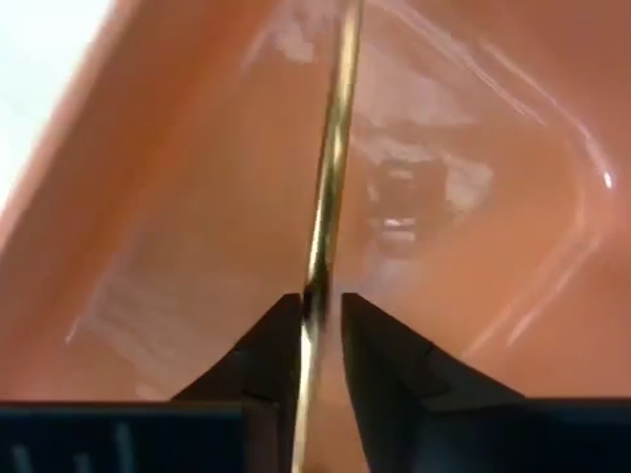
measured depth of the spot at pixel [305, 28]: 10.6 centimeters
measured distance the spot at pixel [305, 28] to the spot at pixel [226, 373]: 8.5 centimeters
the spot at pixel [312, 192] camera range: 11.7 centimeters
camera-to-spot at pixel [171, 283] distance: 12.1 centimeters
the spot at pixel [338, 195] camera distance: 11.8 centimeters
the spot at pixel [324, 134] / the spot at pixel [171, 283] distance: 6.0 centimeters
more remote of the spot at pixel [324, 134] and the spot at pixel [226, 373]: the spot at pixel [324, 134]
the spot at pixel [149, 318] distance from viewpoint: 12.3 centimeters
